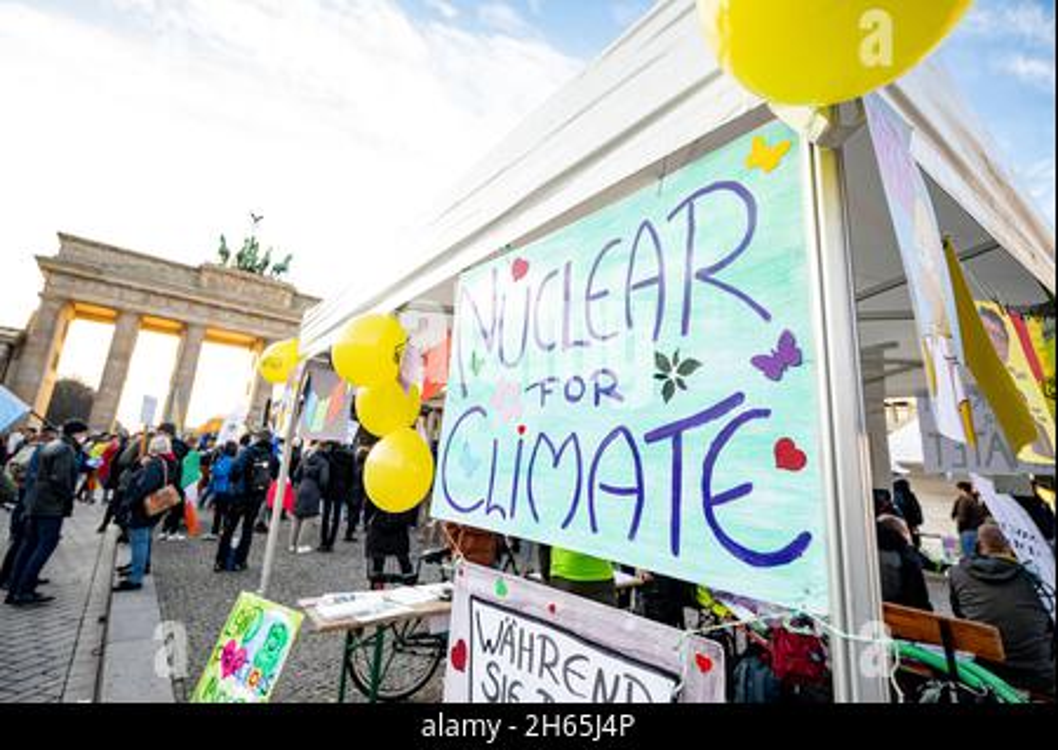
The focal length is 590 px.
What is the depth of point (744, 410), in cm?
159.4
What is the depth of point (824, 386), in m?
1.443
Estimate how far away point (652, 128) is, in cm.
194.7
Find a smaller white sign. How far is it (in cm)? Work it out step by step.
Position in the image: (567, 650)
Edges: (450, 631), (722, 675)
Span in the image = sqrt((722 - 450)^2 + (675 - 631)^2) = 276 px
True span: about 87.9 cm
Depth = focal length * true span / span in the image = 590 * 87.9 / 276 = 187.9 cm
